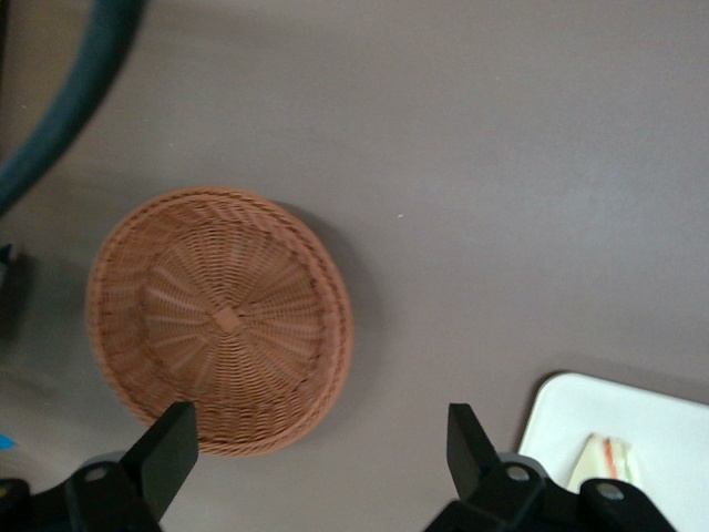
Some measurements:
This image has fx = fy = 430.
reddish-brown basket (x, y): 223,321
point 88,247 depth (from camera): 51.2 cm
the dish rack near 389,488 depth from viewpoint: not found
